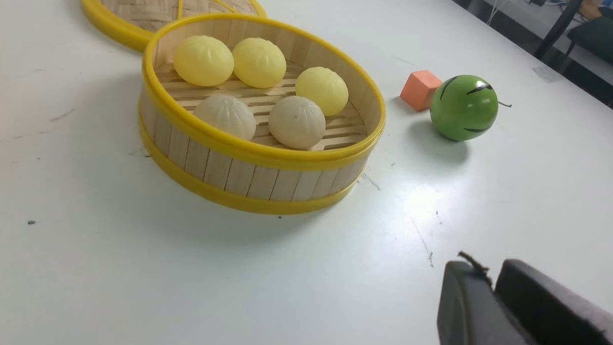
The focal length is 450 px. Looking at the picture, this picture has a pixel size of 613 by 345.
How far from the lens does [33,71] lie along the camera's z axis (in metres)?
0.416

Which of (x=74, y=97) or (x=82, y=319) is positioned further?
(x=74, y=97)

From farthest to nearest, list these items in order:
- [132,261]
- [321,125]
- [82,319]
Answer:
[321,125] > [132,261] > [82,319]

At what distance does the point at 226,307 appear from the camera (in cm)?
30.9

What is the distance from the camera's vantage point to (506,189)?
52.6 cm

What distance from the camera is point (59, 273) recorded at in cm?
29.1

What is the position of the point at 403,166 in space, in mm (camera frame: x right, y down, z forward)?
(107, -7, 499)

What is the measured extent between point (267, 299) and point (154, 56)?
0.228 m

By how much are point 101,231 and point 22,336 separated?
0.273 feet

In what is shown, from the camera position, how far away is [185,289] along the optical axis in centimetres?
30.9

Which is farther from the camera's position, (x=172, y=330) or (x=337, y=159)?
(x=337, y=159)

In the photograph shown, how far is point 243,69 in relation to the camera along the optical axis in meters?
0.447

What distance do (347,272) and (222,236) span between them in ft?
0.340

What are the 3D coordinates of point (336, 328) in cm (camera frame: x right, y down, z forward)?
(2.1, 11.2, 32.4)

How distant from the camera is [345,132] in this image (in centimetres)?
44.8

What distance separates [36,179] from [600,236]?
0.564 m

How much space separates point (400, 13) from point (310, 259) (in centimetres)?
62.3

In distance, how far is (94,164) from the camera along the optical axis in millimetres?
361

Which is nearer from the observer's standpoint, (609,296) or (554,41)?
(609,296)

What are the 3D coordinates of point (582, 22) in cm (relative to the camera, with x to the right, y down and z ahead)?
(73.0, -39.7, 120.4)

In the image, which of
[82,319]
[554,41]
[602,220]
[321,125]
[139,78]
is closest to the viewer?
[82,319]

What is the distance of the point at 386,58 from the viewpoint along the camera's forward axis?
0.682 meters

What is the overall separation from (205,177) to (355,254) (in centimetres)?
14.0
